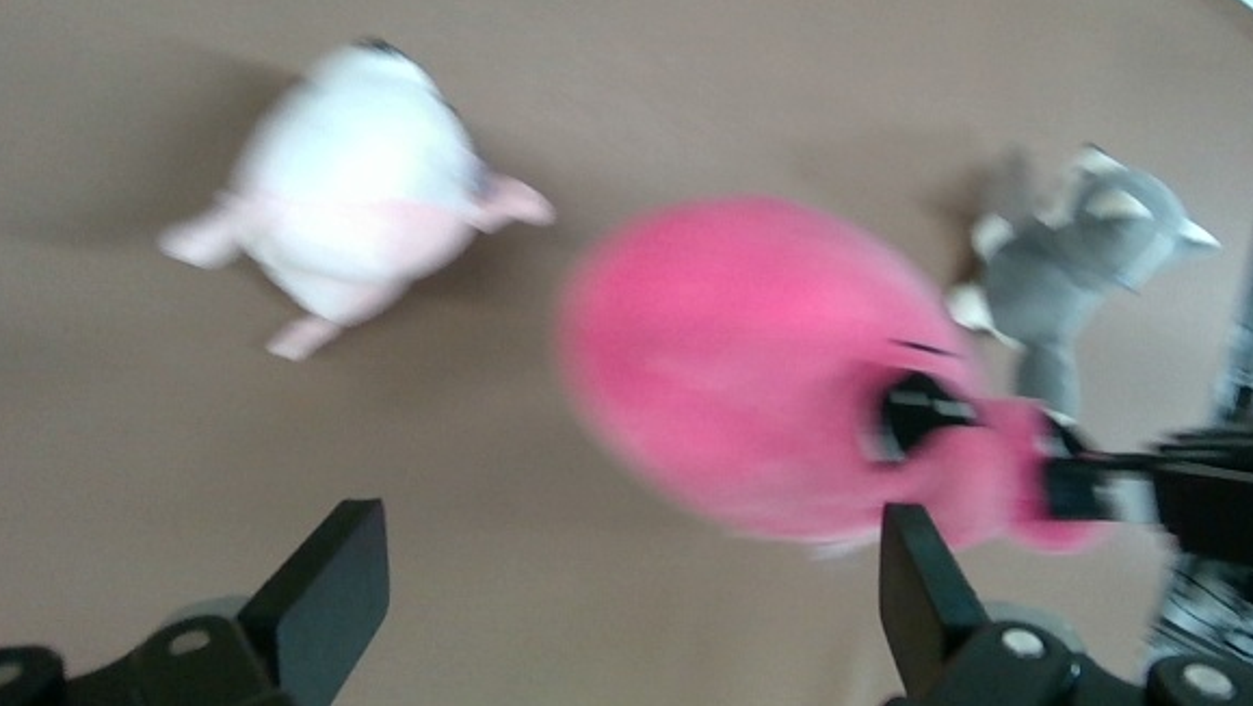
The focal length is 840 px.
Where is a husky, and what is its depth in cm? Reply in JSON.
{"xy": [1070, 269], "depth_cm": 74.0}
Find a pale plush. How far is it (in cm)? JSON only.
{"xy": [358, 193], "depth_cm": 36.9}
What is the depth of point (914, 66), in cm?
74.7
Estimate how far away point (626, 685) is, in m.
0.673
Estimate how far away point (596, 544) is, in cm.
64.2
